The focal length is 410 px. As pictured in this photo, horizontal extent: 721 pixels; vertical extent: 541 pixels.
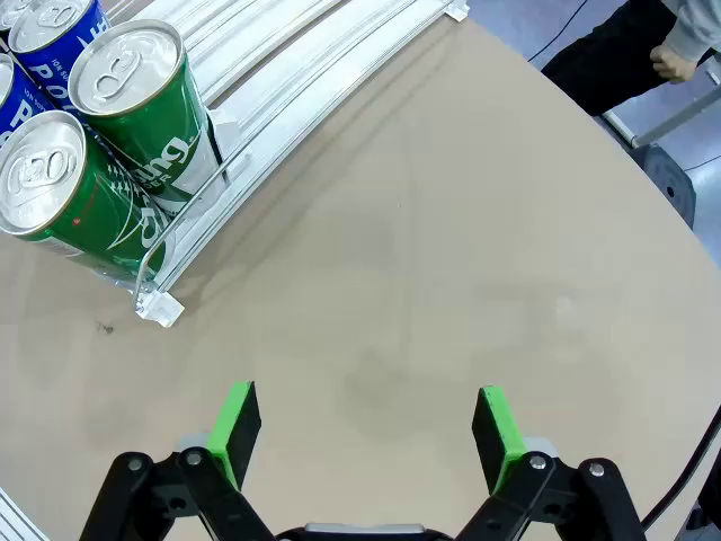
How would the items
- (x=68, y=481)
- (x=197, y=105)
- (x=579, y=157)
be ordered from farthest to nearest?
(x=579, y=157) > (x=68, y=481) > (x=197, y=105)

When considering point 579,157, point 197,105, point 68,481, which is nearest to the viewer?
point 197,105

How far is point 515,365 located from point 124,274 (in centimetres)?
26.6

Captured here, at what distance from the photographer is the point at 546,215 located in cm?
30.0

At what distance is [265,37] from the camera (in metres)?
0.28

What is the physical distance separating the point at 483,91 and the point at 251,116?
193 mm

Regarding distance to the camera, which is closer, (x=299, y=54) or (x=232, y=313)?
(x=232, y=313)

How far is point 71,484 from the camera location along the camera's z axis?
0.713 ft

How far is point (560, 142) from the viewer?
31.4 centimetres

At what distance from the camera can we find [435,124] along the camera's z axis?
0.972 ft

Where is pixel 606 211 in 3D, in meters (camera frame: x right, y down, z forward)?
(0.221, -0.063, 0.312)

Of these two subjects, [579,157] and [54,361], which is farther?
[579,157]

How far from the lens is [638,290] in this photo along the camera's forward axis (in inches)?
12.06

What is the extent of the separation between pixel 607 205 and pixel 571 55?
811 millimetres

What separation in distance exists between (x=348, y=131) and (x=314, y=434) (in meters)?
0.21

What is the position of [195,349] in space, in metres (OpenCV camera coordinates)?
(-0.107, 0.045, 0.248)

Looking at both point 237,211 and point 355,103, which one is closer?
point 237,211

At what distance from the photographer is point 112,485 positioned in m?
0.08

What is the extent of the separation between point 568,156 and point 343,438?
29.6 centimetres

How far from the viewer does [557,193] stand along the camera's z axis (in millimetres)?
305

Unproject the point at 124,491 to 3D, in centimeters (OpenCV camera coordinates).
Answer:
(-5.6, 5.0, 7.5)

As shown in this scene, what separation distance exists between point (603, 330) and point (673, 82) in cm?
66.7

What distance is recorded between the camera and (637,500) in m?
0.28
